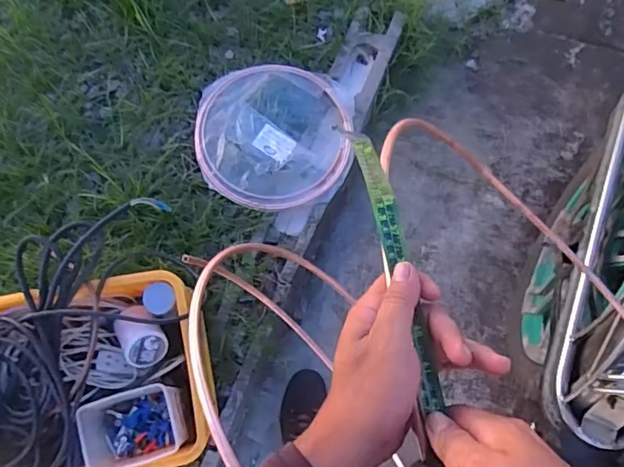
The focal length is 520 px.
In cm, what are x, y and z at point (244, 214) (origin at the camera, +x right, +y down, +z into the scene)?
(-16.8, -4.8, 129.7)

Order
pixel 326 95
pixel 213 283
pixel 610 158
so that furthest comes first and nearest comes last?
pixel 326 95
pixel 213 283
pixel 610 158

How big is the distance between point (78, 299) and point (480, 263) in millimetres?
929

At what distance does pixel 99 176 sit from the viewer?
1.272m

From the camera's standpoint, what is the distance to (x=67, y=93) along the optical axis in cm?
134.4

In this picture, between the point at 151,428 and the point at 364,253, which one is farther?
the point at 364,253

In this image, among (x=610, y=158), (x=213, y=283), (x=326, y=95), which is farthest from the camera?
(x=326, y=95)

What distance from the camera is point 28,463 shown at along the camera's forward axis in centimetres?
95.2

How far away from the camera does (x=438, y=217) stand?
1.368 metres

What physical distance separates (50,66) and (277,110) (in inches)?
23.07

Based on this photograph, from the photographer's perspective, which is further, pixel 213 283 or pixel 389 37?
pixel 389 37

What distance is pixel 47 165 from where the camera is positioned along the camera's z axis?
1306mm

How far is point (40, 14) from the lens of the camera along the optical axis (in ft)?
4.699

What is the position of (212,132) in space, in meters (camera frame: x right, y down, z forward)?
(-0.254, -0.256, 1.329)

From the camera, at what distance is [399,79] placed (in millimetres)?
1409

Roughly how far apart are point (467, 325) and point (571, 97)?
69.6cm

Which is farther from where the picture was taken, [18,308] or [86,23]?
[86,23]

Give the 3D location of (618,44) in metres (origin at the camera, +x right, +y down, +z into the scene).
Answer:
(0.830, -0.513, 1.432)

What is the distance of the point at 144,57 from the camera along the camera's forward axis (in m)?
1.385

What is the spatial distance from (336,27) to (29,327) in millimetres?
1066

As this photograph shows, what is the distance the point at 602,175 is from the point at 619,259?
0.511 ft

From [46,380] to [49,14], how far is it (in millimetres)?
1008

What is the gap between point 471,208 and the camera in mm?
1366
